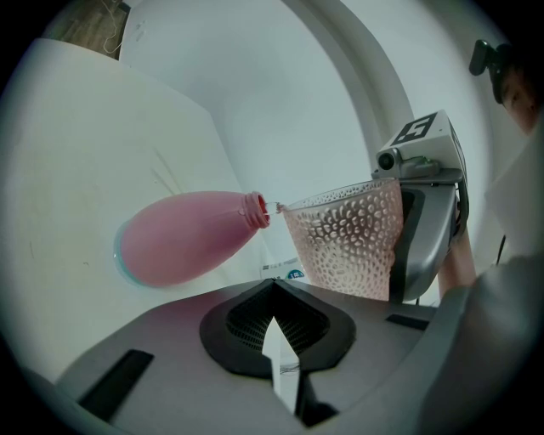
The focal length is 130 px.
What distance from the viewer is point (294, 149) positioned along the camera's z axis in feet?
1.518

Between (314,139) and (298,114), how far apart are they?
0.120 metres

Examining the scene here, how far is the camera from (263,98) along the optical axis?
1.297 ft

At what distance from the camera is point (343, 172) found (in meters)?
0.483

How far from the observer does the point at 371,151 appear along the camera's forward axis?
446mm

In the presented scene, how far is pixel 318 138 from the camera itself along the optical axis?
1.458 ft

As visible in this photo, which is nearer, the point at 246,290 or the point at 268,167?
the point at 246,290

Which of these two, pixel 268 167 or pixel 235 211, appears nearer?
pixel 235 211

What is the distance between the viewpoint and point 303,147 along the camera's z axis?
0.458 meters

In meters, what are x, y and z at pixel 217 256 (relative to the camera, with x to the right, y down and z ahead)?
(-0.040, 0.027, 0.085)

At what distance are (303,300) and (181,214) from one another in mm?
97

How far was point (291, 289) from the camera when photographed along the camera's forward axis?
0.087 m

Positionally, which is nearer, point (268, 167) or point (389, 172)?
point (389, 172)

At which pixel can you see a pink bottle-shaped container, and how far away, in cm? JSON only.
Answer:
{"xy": [188, 239], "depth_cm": 7.4}

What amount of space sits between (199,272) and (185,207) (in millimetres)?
52

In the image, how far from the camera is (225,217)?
3.03 inches

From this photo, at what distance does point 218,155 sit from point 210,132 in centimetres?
8.3

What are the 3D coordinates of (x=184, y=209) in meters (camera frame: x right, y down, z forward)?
(-0.060, -0.005, 0.076)
